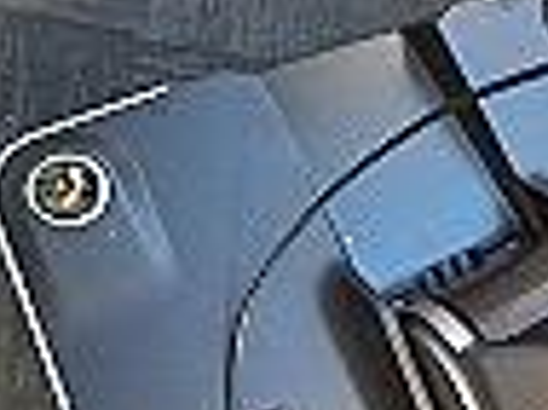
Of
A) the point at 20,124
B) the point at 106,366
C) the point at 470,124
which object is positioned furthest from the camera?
the point at 20,124

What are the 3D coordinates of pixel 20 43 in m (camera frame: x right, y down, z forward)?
(-0.304, -0.196, 0.684)

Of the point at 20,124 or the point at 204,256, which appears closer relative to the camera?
the point at 204,256

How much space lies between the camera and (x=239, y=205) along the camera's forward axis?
1.420 feet

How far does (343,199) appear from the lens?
460 millimetres

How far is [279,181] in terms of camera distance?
1.462 ft

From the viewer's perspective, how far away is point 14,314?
0.64 meters

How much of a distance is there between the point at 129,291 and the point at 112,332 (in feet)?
0.10

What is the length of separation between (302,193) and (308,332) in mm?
117

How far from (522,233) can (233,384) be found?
299mm

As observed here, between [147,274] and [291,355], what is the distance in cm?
12.6

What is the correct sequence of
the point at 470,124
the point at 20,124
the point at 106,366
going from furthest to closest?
the point at 20,124 > the point at 470,124 > the point at 106,366

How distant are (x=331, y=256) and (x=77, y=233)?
0.19m

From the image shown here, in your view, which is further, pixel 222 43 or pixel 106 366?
pixel 222 43

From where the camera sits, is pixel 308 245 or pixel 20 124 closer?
pixel 308 245

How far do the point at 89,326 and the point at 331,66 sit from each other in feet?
1.01

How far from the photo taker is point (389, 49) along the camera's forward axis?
0.51m

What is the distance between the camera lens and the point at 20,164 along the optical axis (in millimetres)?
413

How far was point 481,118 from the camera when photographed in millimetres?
486

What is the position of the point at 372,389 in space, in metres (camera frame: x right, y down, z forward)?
(0.078, 0.148, 0.403)

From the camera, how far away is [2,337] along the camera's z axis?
2.070 ft

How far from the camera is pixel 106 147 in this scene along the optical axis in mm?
426

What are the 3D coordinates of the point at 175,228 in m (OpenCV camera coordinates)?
(-0.074, 0.018, 0.418)
